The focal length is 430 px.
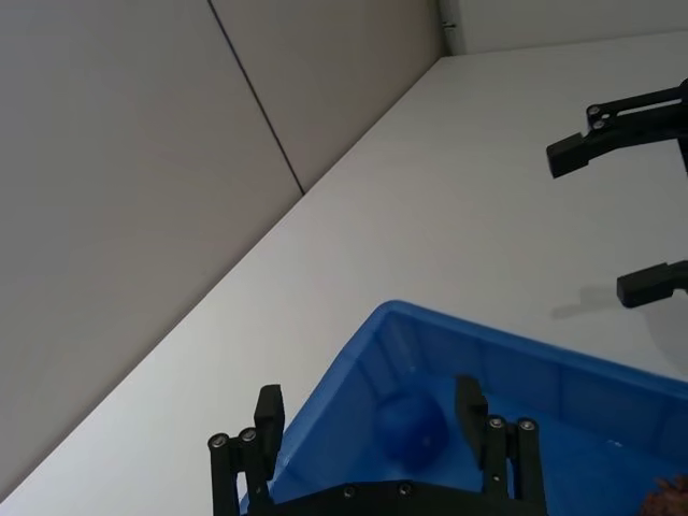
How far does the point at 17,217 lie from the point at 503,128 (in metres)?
0.530

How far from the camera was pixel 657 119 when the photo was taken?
20.1 centimetres

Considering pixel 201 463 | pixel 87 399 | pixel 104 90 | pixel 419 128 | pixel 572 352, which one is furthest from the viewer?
pixel 419 128

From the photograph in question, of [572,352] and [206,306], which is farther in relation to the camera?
[206,306]

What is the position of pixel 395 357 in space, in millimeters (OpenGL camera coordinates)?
(36, -77, -309)

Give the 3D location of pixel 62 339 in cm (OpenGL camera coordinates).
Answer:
(-26.2, -8.1, -38.9)

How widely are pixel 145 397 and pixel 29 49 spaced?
0.314 meters

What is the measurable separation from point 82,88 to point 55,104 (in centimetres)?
2.7

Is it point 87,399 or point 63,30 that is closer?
point 63,30

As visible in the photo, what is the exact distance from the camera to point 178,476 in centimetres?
33.0

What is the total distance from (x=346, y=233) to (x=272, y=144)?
0.517ft

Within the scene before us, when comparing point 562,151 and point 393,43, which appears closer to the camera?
point 562,151

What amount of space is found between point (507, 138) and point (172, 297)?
44.1 cm

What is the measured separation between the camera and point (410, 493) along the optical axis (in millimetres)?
130

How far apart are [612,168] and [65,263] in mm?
532

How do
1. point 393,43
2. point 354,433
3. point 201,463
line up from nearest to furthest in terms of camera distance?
point 354,433, point 201,463, point 393,43

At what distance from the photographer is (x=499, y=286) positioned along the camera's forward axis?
0.362 m

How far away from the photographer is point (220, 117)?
47.5cm

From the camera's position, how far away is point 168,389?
402mm

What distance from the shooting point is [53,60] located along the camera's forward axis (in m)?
0.347

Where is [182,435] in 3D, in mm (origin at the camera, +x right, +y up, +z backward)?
(-139, -157, -357)

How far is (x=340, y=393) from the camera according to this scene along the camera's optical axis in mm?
262

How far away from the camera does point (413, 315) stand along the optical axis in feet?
0.917
